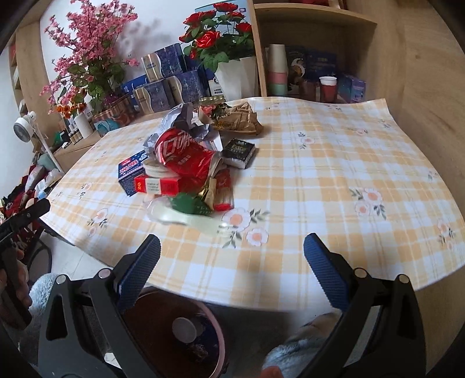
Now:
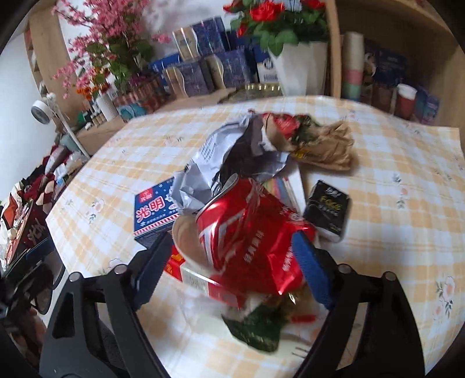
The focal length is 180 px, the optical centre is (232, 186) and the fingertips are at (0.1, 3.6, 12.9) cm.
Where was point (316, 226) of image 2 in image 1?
[226, 158]
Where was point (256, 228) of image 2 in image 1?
[186, 153]
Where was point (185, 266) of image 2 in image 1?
[148, 177]
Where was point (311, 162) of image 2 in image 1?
[228, 130]
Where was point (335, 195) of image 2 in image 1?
[243, 144]
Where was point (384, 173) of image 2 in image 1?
[291, 133]
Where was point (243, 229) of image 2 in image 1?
[177, 149]
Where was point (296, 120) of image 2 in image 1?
[214, 105]
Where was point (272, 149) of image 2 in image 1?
[201, 124]
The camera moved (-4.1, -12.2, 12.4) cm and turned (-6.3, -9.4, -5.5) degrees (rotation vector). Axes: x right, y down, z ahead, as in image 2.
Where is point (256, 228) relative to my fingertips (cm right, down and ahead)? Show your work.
Same point in image 1: (186, 153)
Lens distortion: small
Corrected for the turn = (186, 153) rotated by (6.3, 9.4, 5.5) degrees = (220, 130)
Parallax in y = 130 - 228 = -98 px
Pixels from centre = 130 - 186 = -56 px
Depth = (focal length * move down - pixels from centre * move ahead) / parallax = (180 * (-12.2) - (-56) * 12.4) / (-98) = (-2196 - (-694.4)) / (-98) = -1501.6 / (-98) = 15.3 cm
Right of the camera = (x - centre x) * depth / focal length = (256 - 232) * 15.3 / 180 = 2.0 cm
Down from the camera = (y - centre y) * depth / focal length = (228 - 186) * 15.3 / 180 = 3.6 cm
Offset = (right, down, depth) - fingertips = (2.0, 3.6, 15.3) - (0.1, 3.6, 12.9) = (1.9, 0.0, 2.4) cm
Between the fingers? no
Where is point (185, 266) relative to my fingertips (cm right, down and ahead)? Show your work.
Same point in image 1: (148, 177)
Lens distortion: too large to triangulate
Estimated depth ~ 14.2 cm
Right of the camera ~ -4.2 cm
Down from the camera ~ 7.0 cm
Offset = (right, down, depth) - fingertips = (-4.2, 7.0, 14.2) - (0.1, 3.6, 12.9) = (-4.3, 3.4, 1.3) cm
Between the fingers? no
